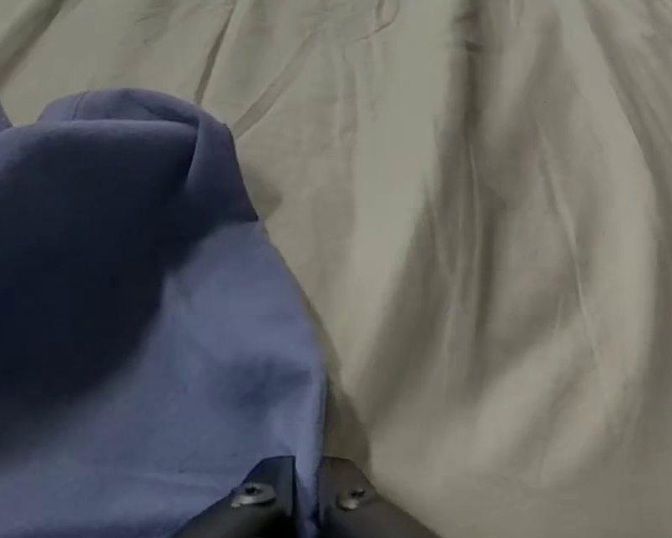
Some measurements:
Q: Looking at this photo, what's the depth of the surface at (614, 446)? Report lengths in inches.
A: 5.0
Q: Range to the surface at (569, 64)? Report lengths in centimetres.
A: 24.0
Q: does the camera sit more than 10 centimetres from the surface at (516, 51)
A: yes
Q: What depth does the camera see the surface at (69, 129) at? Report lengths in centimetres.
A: 10.9
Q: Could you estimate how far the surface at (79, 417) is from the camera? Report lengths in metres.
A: 0.106
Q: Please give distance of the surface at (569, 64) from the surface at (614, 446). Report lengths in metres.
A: 0.213
